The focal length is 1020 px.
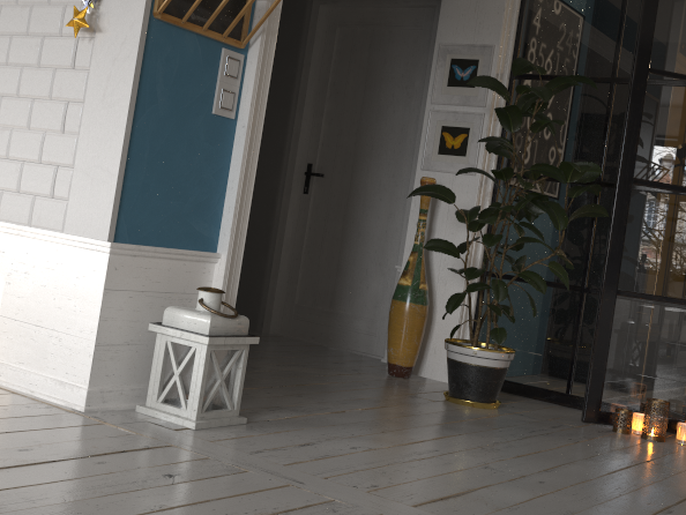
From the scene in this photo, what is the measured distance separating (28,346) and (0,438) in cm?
77

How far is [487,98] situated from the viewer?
5743 millimetres

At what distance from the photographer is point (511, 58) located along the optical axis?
580cm

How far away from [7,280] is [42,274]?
197 millimetres

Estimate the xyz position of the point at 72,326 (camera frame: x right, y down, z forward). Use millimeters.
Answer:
(-964, 243, 3677)

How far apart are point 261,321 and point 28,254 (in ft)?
10.3

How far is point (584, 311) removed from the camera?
18.1 feet

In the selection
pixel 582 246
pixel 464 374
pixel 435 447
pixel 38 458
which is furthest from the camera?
pixel 582 246

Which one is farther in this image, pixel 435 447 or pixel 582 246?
pixel 582 246

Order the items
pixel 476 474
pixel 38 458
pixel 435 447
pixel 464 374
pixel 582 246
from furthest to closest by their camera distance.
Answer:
pixel 582 246, pixel 464 374, pixel 435 447, pixel 476 474, pixel 38 458

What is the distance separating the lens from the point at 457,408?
4.93m

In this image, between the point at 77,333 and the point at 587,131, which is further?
the point at 587,131

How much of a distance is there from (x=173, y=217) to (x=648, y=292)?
2481 millimetres

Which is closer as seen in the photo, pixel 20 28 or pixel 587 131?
pixel 20 28

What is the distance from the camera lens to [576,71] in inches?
221

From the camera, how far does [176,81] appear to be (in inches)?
147

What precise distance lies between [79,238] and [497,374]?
2271mm

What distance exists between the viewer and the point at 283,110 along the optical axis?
6881 mm

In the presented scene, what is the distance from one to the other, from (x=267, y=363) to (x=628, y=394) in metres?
1.86

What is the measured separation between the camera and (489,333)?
16.8ft

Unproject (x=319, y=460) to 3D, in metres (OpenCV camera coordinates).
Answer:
(-0.08, 0.66, 3.40)

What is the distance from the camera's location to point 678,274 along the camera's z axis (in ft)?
16.6

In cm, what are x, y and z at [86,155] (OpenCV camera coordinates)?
(-92, -37, 367)
